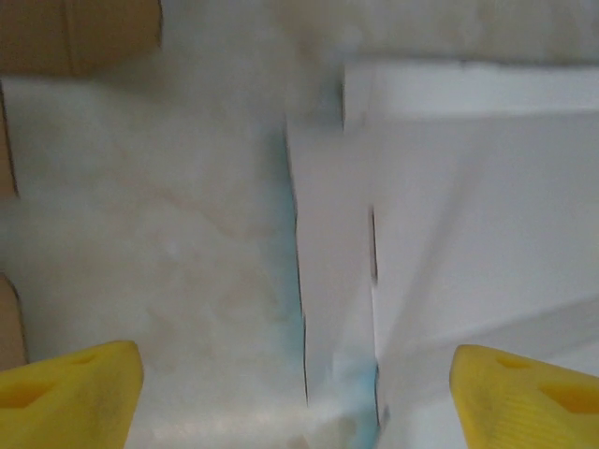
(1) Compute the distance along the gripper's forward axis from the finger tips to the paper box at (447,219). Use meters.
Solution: Looks like 0.122 m.
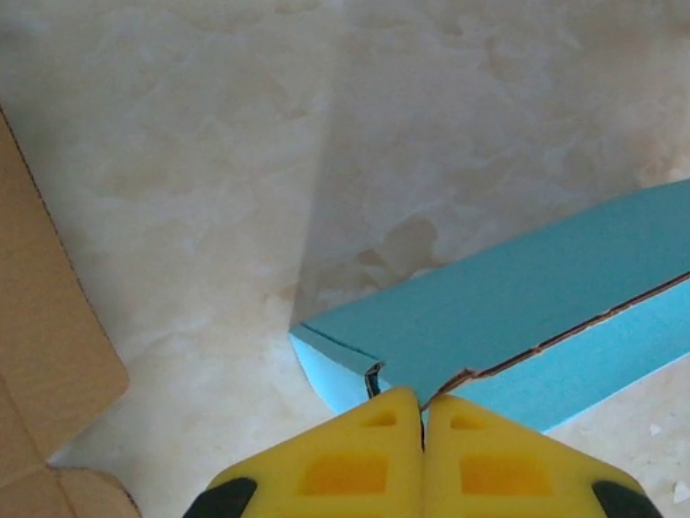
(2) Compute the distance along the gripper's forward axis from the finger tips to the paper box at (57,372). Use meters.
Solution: Looks like 0.073 m.
